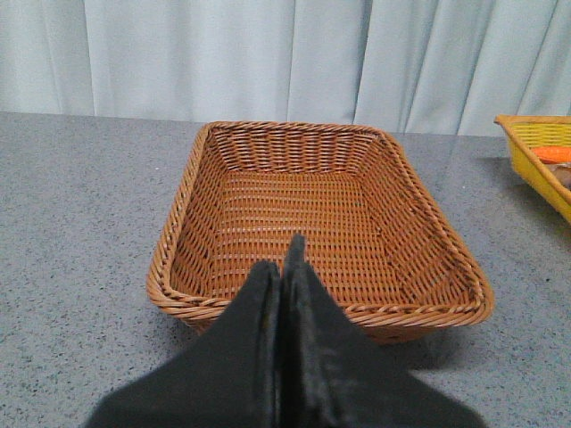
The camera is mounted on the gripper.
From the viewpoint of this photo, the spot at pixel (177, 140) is 66.6 centimeters away.
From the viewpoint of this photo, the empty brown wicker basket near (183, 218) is 36.7 centimeters away.
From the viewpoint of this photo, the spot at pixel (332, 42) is 67.9 centimeters away.
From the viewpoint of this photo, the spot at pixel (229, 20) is 66.6 centimeters away.
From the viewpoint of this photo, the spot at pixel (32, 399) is 28.6 centimeters away.
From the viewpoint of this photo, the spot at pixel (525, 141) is 61.9 centimeters away.
